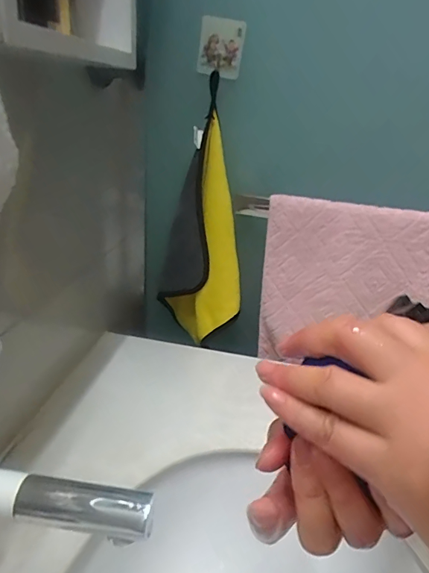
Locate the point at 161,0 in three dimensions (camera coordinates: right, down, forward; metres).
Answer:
(-0.069, -0.376, 0.564)

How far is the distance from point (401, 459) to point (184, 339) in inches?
27.07

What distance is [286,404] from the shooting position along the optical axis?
0.633 ft

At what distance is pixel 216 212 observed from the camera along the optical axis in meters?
0.674

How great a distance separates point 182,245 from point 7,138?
478 mm

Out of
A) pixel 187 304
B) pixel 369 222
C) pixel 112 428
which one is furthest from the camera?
pixel 187 304

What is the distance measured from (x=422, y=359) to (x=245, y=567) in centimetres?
41.5

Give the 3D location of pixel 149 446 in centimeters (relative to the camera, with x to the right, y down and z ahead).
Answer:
(-7.6, 18.6, 49.9)

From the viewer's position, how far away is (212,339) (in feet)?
2.489

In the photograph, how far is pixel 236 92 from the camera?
0.628m

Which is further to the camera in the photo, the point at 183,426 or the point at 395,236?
the point at 395,236

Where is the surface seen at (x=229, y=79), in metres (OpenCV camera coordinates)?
(0.022, -0.298, 0.618)

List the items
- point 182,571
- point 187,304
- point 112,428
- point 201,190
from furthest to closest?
point 187,304, point 201,190, point 112,428, point 182,571

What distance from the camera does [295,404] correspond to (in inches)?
7.48

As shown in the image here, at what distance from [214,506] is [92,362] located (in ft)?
0.887

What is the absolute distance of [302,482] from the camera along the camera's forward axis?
195 millimetres

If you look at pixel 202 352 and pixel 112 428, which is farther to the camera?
pixel 202 352

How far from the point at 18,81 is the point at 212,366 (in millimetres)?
434

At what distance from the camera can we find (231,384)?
23.36 inches

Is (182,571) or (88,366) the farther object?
(88,366)

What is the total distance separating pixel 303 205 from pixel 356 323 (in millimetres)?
461

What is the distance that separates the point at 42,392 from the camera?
1.830 ft

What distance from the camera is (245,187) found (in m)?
0.697
